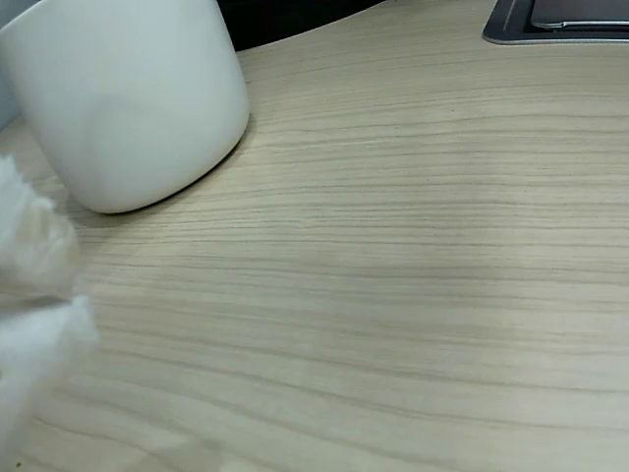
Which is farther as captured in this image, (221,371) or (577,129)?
(577,129)

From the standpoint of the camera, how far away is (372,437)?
0.315 ft

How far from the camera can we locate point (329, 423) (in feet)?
0.33

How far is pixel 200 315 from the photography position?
13.8 cm

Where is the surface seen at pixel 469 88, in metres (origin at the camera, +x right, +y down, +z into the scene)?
(0.044, -0.055, 0.189)

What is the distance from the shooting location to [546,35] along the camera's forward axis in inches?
8.16

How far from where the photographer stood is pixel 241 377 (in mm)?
117

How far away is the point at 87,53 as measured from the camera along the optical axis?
150 mm

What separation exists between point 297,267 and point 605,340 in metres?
0.07

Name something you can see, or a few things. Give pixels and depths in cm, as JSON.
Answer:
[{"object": "mug wall", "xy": [138, 97], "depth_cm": 16.6}, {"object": "desk", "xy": [413, 257], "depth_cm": 13.0}]

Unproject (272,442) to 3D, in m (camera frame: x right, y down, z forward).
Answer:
(-0.013, 0.035, 0.101)

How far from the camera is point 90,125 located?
6.53 inches

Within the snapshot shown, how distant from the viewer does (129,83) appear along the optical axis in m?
0.16

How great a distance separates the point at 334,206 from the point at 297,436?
0.07 meters

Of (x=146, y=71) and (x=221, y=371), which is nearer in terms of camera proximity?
(x=221, y=371)

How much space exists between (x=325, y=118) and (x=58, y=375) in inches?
4.98

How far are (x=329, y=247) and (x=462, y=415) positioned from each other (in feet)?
0.20

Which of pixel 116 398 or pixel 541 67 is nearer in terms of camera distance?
pixel 116 398
